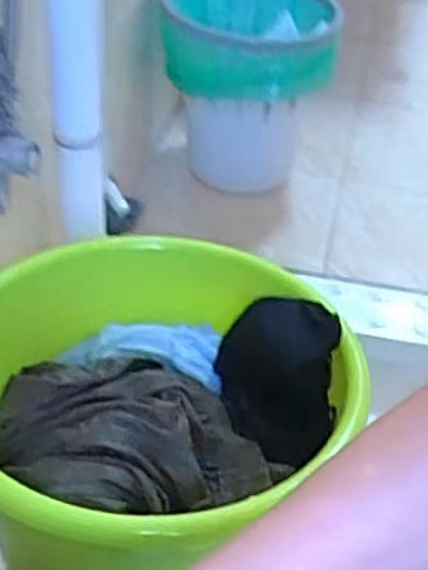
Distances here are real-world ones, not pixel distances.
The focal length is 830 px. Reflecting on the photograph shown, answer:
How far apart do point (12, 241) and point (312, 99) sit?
1.730 feet

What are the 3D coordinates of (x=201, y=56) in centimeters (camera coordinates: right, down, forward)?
(-1.5, -30.8, 115.8)

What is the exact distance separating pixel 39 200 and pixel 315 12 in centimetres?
67.9

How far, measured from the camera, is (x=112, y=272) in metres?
0.732

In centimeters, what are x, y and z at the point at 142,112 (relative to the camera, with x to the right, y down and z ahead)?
(-10.8, -26.2, 130.6)

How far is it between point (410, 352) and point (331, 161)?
444 mm

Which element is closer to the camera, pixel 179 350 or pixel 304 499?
pixel 304 499

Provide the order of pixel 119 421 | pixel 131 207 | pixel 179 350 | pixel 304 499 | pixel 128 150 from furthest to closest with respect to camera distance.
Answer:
pixel 128 150 → pixel 131 207 → pixel 179 350 → pixel 119 421 → pixel 304 499

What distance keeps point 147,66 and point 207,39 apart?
0.366ft

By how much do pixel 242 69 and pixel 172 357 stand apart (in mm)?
582

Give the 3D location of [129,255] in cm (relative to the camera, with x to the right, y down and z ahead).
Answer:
(-7.2, -2.5, 72.4)

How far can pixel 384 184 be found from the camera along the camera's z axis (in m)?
1.365

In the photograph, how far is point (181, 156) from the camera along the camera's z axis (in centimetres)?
139.1

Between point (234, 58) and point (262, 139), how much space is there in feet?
0.565

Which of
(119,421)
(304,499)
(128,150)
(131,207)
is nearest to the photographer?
(304,499)

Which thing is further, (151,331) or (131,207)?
(131,207)

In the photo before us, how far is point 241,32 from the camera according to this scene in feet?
3.896

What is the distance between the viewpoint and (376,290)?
3.915 ft

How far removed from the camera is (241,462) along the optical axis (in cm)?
57.5

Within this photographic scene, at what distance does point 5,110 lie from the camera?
70.6cm

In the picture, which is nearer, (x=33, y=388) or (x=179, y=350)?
(x=33, y=388)

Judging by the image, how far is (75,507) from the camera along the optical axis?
502mm

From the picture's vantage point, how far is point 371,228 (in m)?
1.288
